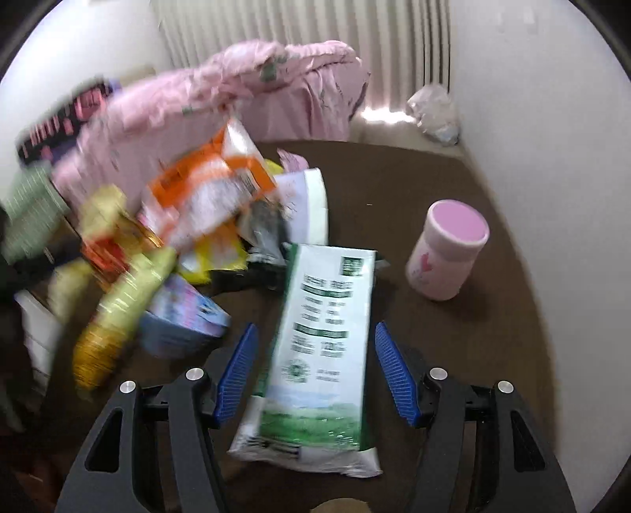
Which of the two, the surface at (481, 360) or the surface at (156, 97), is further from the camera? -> the surface at (156, 97)
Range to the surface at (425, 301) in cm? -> 18.3 cm
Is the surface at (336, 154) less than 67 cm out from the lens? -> yep
